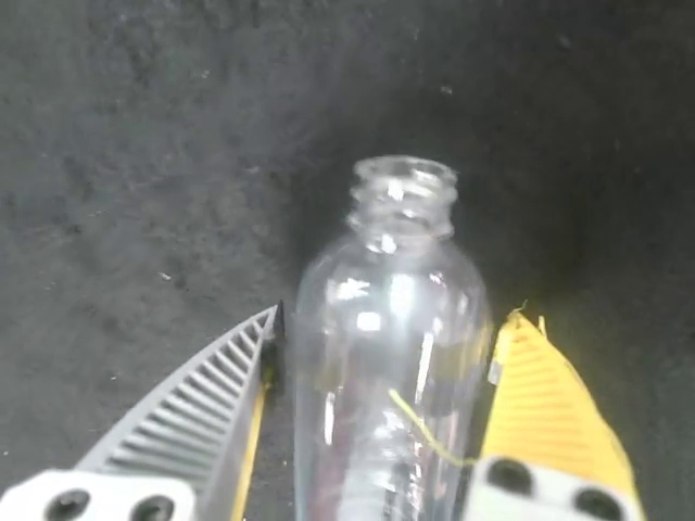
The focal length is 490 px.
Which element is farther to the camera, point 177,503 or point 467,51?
point 467,51

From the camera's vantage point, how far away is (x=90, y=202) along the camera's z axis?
133 mm

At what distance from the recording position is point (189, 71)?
117mm

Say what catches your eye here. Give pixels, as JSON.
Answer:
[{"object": "clear bottle", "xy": [391, 358]}]

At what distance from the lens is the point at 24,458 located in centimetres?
17.5

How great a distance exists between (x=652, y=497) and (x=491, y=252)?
94 millimetres

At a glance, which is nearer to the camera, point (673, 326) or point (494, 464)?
point (494, 464)

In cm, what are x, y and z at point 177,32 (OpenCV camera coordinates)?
(-3.6, -5.1, 11.4)

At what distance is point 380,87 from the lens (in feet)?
0.369

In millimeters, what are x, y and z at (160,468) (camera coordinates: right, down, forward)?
(-29, 36, 82)

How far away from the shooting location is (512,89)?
0.360ft

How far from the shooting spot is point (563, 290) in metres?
0.126

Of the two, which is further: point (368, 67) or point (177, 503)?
point (368, 67)

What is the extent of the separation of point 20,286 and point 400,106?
12.1cm

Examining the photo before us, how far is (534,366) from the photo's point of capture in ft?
0.343

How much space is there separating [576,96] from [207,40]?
83 millimetres

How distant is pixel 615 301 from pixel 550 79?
0.190 feet

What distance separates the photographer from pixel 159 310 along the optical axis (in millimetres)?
143
